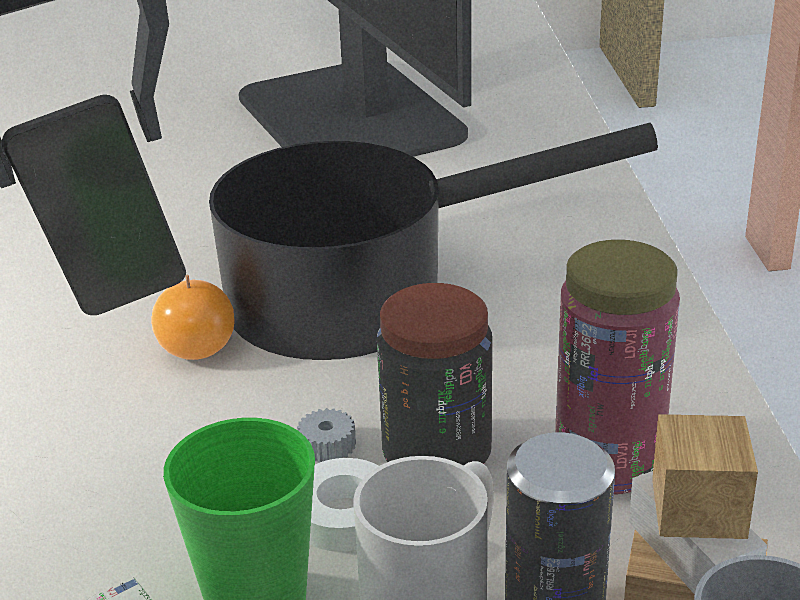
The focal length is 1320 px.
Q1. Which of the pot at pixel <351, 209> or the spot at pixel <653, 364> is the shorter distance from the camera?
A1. The spot at pixel <653, 364>

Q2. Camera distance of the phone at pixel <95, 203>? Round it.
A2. ~77 centimetres

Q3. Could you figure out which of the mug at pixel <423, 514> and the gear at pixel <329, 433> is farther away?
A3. The gear

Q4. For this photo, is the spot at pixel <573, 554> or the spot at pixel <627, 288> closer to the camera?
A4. The spot at pixel <573, 554>

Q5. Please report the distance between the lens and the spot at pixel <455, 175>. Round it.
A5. ~99 centimetres

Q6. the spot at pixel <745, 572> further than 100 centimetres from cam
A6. No

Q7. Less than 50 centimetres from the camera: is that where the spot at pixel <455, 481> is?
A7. No

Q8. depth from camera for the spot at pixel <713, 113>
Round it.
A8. ~316 centimetres

